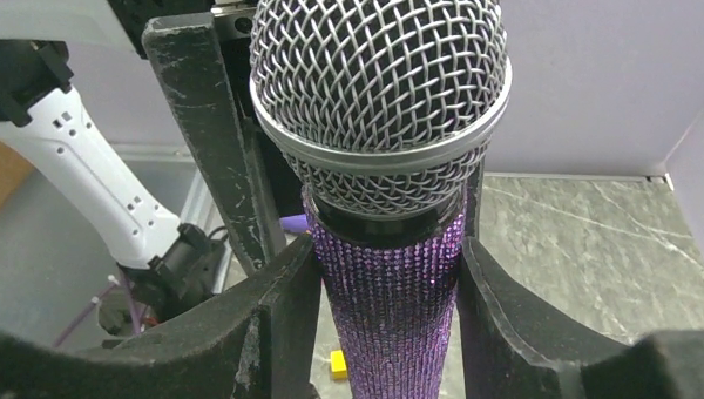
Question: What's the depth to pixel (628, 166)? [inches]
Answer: 34.0 in

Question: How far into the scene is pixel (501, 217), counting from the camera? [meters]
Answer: 0.784 m

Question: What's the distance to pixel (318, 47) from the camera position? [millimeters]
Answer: 81 mm

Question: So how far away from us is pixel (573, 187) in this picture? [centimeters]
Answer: 81.9 cm

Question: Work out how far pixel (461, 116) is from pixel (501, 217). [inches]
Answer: 28.9 in

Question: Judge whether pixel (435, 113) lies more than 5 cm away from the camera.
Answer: yes

